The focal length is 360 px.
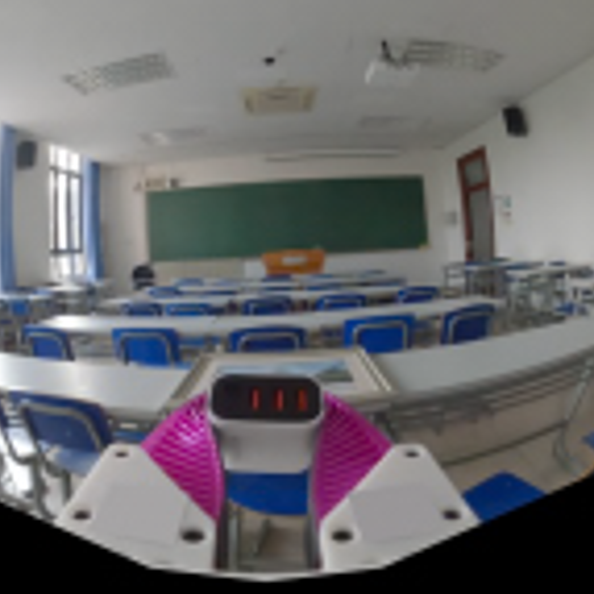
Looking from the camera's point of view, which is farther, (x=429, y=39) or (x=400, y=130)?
(x=400, y=130)

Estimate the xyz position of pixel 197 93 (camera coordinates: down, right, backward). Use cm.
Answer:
(-232.7, -112.7, -360.5)

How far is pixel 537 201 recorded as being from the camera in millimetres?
4165

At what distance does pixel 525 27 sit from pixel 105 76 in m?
4.173

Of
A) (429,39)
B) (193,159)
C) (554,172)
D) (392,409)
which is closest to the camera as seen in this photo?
(392,409)

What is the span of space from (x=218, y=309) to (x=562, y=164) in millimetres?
4430

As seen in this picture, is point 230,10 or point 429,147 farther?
point 429,147

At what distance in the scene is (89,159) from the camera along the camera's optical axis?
569.0 cm

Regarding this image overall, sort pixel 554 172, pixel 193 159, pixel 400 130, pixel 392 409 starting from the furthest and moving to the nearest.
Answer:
pixel 193 159 → pixel 400 130 → pixel 554 172 → pixel 392 409

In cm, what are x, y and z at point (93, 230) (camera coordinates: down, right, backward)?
(-118.5, -385.7, -606.3)

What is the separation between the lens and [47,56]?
2093mm

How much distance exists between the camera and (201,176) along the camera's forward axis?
660.9 cm

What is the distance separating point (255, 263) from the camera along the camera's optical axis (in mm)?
6817

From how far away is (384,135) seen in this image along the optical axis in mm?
5725

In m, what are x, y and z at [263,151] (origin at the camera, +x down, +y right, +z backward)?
(-2.701, -0.597, -6.393)

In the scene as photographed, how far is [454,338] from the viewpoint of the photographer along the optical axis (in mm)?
1885

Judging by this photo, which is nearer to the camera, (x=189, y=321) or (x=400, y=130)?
(x=189, y=321)

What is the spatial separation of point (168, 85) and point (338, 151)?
4131 mm

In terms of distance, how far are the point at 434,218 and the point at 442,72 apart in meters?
4.019

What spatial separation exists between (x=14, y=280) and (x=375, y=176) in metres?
6.611

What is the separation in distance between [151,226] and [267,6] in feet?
17.507

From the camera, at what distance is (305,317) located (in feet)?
7.109

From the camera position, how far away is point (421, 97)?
406.9 cm
